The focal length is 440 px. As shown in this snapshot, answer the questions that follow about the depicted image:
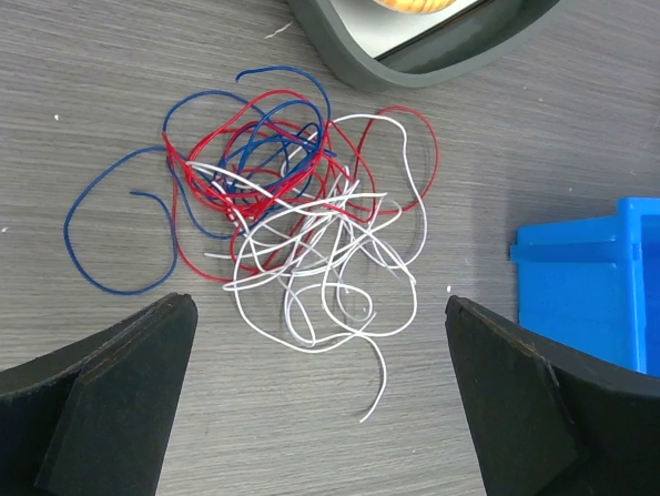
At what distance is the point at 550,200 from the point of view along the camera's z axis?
1.347 ft

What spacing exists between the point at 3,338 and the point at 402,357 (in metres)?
0.265

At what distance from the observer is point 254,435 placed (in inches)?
11.71

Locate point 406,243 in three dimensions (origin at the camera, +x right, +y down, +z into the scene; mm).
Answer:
(61, -3, 349)

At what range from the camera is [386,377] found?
0.338 metres

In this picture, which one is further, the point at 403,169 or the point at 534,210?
the point at 534,210

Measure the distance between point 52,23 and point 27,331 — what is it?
183 mm

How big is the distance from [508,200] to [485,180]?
31 millimetres

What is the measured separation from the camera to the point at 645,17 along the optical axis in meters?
0.471

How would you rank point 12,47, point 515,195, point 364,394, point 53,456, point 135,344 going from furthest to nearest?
point 515,195 → point 364,394 → point 12,47 → point 135,344 → point 53,456

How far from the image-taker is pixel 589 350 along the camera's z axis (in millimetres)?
320

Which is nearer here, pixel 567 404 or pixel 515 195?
pixel 567 404

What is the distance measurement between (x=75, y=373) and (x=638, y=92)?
570 millimetres

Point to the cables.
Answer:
(294, 214)

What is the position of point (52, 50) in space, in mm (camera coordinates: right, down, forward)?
(-166, -118, 260)

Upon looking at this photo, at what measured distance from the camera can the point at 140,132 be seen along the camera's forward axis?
0.277 meters

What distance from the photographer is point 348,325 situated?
328 mm

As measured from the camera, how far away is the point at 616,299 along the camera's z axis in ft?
0.975
